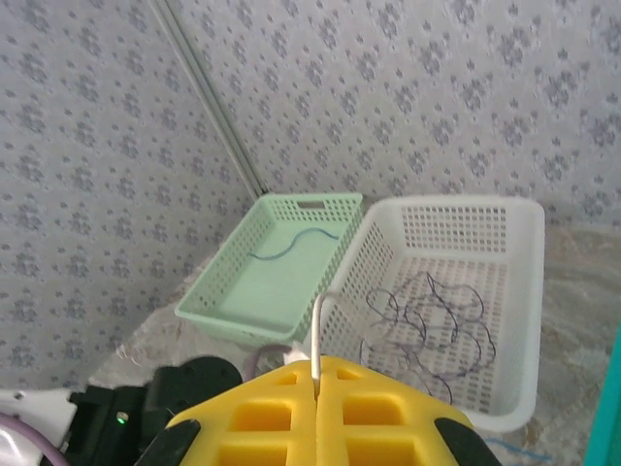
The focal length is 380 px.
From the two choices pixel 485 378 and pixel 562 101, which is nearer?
pixel 485 378

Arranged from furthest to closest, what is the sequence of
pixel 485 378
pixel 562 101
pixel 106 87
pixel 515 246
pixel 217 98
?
pixel 217 98 > pixel 106 87 > pixel 515 246 > pixel 562 101 > pixel 485 378

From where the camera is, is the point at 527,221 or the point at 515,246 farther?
the point at 515,246

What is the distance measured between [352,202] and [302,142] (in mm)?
215

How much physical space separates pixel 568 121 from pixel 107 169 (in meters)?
0.818

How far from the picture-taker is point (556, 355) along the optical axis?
0.478 metres

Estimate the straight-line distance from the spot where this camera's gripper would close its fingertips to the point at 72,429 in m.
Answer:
0.297

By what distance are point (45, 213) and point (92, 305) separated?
211 millimetres

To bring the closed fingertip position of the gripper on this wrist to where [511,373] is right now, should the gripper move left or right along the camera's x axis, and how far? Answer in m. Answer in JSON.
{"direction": "right", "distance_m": 0.232}

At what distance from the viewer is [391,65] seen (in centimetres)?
62.6

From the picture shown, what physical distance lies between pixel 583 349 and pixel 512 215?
0.657 feet

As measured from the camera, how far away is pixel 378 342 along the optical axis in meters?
0.571

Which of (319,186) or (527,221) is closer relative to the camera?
(527,221)

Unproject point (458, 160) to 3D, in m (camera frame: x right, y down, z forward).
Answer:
(0.264, -0.131, 0.681)

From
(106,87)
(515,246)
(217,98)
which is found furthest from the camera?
(217,98)

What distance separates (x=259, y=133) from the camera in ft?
3.076

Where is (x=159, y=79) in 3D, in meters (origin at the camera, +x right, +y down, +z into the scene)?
(-0.334, -0.339, 0.826)

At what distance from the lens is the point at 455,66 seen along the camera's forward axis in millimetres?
572

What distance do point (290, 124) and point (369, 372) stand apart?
823 mm

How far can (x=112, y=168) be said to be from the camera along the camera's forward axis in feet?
2.546

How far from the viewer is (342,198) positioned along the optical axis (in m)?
0.763

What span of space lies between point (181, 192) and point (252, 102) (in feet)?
0.894

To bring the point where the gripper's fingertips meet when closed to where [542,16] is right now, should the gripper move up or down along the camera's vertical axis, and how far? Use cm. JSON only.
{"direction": "up", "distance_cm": 30.9}

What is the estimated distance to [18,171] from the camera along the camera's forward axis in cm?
65.4

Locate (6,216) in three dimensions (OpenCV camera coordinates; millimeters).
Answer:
(-530, -29, 650)

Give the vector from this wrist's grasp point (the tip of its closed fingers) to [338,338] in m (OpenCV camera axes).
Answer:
(0.036, 0.112, 0.440)

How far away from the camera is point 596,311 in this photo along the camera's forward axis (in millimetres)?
504
